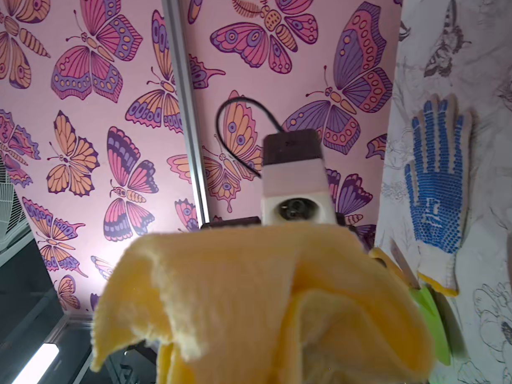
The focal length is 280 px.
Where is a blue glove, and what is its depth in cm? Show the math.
Position in the image: (437, 171)
Edges: (431, 285), (440, 102)
Size in the image = √((440 − 431)² + (285 − 102)²) = 183 px
True size ≈ 21.1 cm
Distance from the camera = focal length × true size ÷ size in the image = 280 × 21.1 ÷ 183 = 32.3 cm
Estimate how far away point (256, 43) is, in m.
0.555
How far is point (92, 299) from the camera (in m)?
0.935
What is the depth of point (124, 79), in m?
0.621
